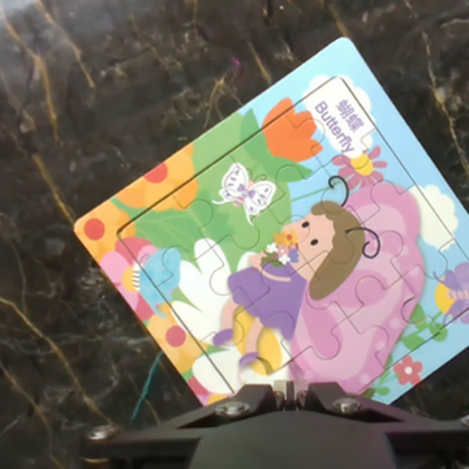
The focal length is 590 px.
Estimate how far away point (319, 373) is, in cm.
26.6
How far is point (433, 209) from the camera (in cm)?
26.9
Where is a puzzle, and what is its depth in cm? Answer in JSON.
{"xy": [298, 261], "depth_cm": 26.4}
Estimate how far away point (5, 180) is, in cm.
25.5
